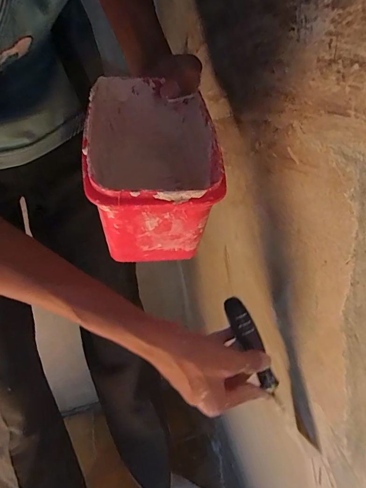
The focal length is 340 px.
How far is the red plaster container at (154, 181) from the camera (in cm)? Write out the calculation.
Endpoints: (154, 79), (154, 262)
True size ≈ 15.7 cm
Size in the image = 262 - 79 = 183 px
Depth = focal length × true size / size in the image = 340 × 15.7 / 183 = 29.2 cm
